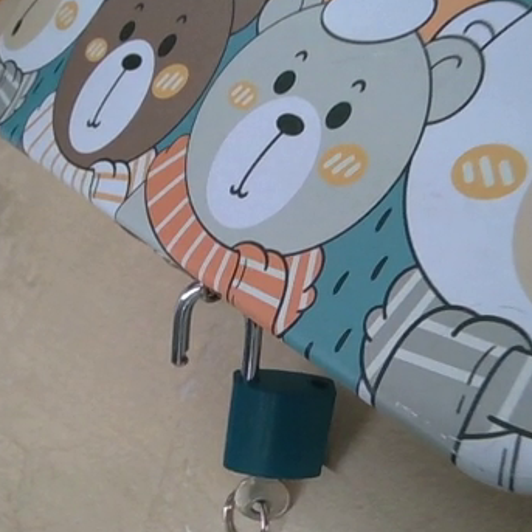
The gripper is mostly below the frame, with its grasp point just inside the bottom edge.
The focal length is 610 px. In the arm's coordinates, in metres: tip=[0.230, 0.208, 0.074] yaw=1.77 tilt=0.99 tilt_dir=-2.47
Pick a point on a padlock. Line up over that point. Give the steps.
Padlock: pixel (279, 424)
Spot straight below the gripper: (406, 525)
Gap right in the picture ≈ -0.019 m
Gap up in the picture ≈ 0.022 m
Picture right, in the arm's axes = (cos(yaw), sin(yaw)) = (cos(1.77), sin(1.77)) = (-0.198, 0.980)
Picture up, in the arm's axes = (-sin(yaw), cos(yaw)) = (-0.980, -0.198)
Move = gap right * picture right + gap up * picture up = -0.019 * (-0.198, 0.980) + 0.022 * (-0.980, -0.198) = (-0.018, -0.023) m
New position = tip + move = (0.230, 0.208) + (-0.018, -0.023) = (0.212, 0.185) m
Distance to move = sqrt((-0.018)^2 + (-0.023)^2) = 0.029 m
Already lined up (within 0.02 m)? 0.029 >= 0.02, so no
